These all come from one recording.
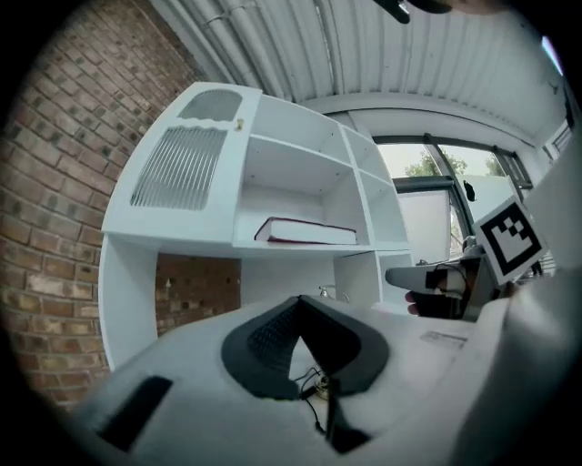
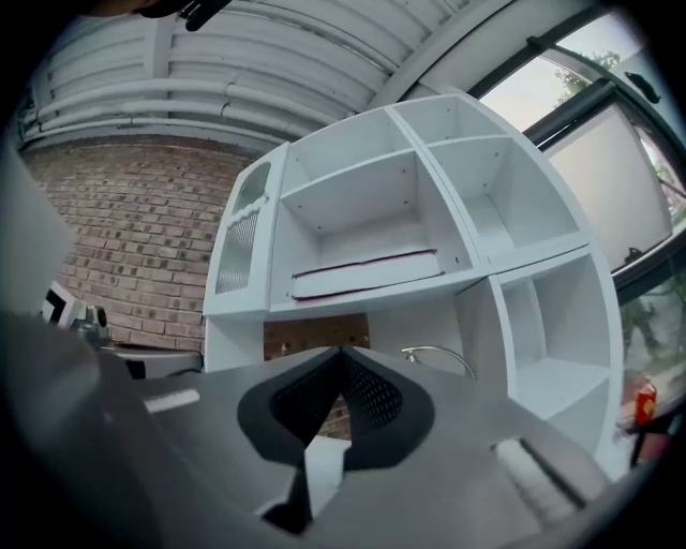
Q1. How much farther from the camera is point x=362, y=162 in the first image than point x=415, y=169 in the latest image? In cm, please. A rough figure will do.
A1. 41

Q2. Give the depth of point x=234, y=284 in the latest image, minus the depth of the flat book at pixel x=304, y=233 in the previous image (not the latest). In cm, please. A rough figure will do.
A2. 9

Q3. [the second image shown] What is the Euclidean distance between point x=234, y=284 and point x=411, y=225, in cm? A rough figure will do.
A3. 58

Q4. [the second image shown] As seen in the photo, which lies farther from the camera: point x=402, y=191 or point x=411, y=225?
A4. point x=411, y=225

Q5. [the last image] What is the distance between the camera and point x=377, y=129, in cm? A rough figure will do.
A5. 51

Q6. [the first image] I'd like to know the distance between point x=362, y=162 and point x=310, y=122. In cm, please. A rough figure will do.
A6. 43

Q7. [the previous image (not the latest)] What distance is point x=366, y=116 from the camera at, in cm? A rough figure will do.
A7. 113

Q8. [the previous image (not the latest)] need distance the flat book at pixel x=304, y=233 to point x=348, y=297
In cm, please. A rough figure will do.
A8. 36

